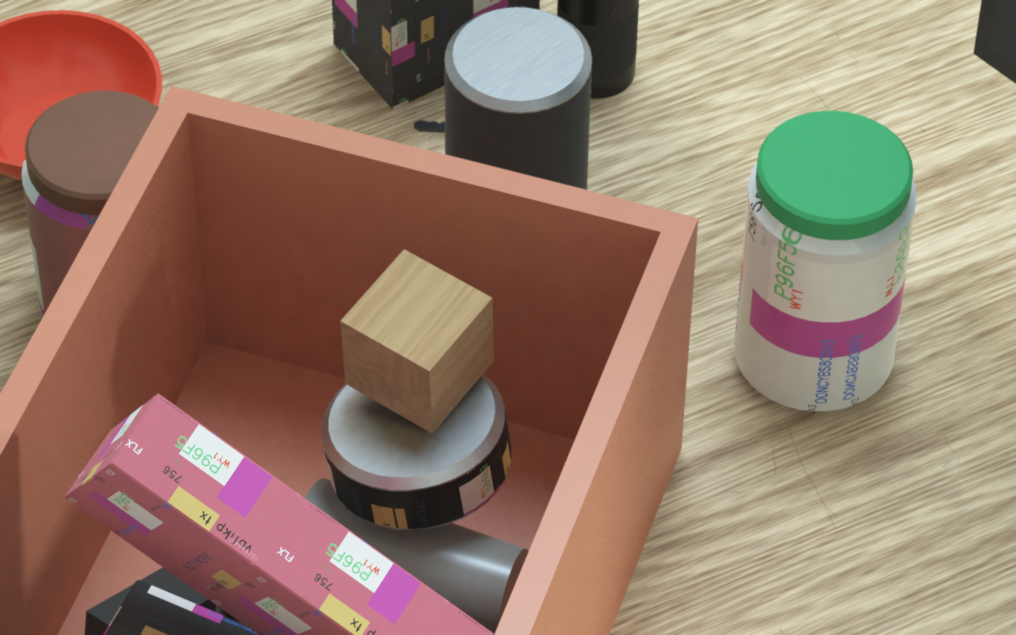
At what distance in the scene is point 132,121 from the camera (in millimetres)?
1737

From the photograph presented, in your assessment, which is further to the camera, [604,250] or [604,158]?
[604,158]

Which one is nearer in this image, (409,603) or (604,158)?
(409,603)

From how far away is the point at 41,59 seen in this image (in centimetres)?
190.5

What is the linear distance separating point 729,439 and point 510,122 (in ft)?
0.627

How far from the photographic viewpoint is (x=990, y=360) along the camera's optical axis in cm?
179.6

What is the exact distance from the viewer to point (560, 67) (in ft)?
5.820

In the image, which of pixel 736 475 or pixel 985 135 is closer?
pixel 736 475

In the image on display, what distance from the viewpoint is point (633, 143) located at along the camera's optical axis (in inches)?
74.48

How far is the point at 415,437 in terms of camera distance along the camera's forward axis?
63.47 inches

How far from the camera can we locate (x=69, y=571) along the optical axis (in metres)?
1.670

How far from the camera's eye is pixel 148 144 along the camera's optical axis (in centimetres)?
165.5

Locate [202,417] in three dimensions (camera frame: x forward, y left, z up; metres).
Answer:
(1.764, 0.152, -0.049)

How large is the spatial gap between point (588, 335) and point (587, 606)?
153 mm

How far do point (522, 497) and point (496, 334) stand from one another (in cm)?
8.2

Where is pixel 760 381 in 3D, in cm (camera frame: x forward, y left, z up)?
(176.7, -12.6, -3.2)

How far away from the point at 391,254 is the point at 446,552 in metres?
0.160
